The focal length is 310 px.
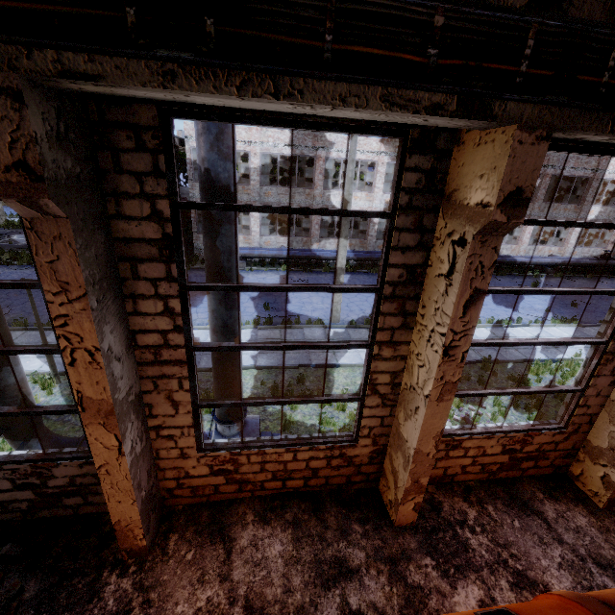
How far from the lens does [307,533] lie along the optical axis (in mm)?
5363

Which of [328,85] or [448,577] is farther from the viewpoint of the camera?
[448,577]

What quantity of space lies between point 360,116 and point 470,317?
8.96ft

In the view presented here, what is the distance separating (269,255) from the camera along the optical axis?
2158 cm

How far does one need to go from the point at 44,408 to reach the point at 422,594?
21.2ft

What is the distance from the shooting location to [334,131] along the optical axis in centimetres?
366

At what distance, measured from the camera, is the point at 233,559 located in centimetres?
497

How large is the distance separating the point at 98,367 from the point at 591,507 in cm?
934

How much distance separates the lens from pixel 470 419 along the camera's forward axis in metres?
9.11

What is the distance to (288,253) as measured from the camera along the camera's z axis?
21766 mm

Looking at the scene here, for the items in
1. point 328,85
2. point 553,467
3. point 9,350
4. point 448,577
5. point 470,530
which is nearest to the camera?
point 328,85

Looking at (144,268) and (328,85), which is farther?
(144,268)

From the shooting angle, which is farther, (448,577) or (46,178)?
(448,577)

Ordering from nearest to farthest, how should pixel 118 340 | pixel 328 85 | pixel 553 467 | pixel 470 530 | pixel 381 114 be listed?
pixel 328 85 < pixel 381 114 < pixel 118 340 < pixel 470 530 < pixel 553 467

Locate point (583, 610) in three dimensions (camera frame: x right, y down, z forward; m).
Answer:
(2.88, 3.16, 3.21)

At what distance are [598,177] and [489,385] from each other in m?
25.5

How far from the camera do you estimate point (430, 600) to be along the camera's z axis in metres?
4.70

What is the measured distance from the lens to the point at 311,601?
4.55m

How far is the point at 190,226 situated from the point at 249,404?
2692cm

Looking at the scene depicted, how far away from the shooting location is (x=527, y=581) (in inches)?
199

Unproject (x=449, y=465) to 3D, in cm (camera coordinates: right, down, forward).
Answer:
(293, 327, 636)

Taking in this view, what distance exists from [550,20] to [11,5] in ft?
13.9

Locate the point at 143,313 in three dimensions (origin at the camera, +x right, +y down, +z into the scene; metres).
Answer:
(-2.24, 0.09, 4.21)
